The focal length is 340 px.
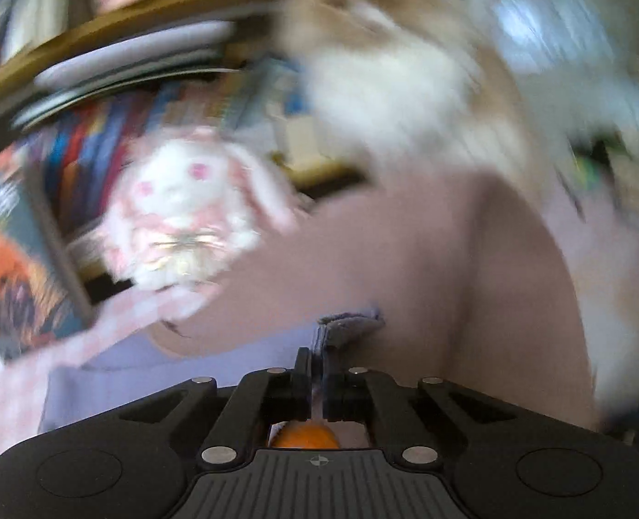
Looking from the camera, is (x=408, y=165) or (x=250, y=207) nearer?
(x=408, y=165)

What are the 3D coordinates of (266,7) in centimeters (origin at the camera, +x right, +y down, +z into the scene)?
(-7.2, -34.7, 37.5)

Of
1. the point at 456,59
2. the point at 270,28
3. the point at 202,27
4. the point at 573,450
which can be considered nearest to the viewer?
the point at 573,450

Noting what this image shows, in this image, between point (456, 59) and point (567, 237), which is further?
point (567, 237)

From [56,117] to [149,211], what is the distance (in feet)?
0.732

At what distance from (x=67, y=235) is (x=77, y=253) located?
0.042 meters

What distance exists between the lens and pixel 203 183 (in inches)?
12.88

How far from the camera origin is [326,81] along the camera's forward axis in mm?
287

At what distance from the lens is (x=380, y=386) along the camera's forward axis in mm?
92

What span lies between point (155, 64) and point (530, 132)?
0.432m

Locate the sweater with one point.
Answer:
(410, 277)

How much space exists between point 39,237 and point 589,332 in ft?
1.815

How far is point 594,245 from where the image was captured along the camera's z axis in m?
0.307

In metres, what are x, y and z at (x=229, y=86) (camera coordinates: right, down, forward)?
(-0.130, -0.250, 0.438)

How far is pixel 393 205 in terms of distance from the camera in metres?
0.244

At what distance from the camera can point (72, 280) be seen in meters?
0.331

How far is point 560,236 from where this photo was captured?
33.3 centimetres

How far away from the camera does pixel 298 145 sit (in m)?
0.492

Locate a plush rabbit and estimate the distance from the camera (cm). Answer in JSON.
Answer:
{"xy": [183, 203], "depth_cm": 32.8}
